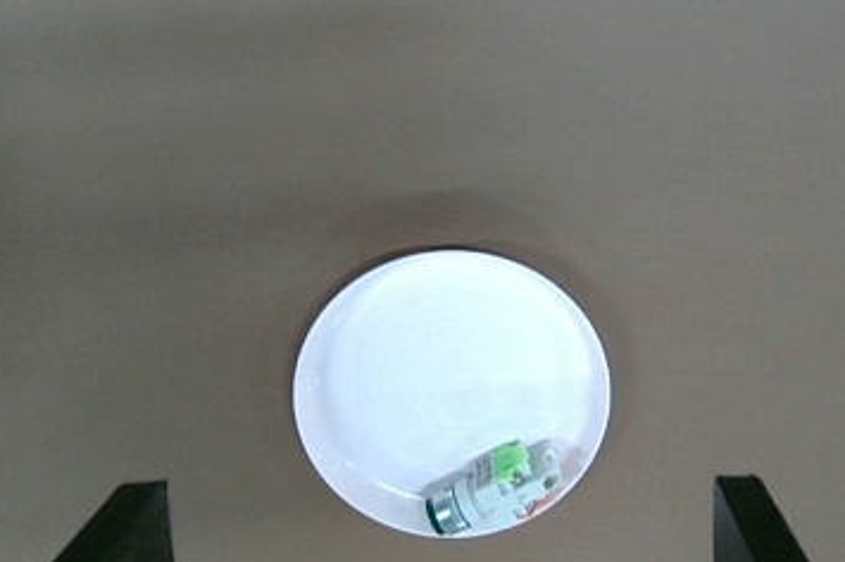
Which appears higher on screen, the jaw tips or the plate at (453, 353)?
the plate at (453, 353)

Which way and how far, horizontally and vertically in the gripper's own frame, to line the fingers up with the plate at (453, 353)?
15mm to the left / 98mm down

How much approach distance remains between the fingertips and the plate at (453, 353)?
373mm

